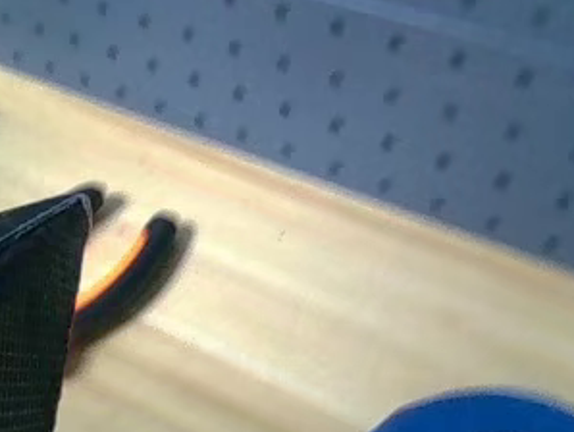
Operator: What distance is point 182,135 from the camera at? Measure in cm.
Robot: Looks like 37.7 cm.
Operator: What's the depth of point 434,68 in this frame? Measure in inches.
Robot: It's roughly 10.8 in from the lens.
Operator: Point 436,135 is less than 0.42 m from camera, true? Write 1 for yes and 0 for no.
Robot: 1
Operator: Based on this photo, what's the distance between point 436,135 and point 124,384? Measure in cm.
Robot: approx 15.2 cm
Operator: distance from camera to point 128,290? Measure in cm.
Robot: The camera is 29.8 cm from point 128,290.
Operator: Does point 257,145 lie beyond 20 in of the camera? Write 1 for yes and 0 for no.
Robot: 0
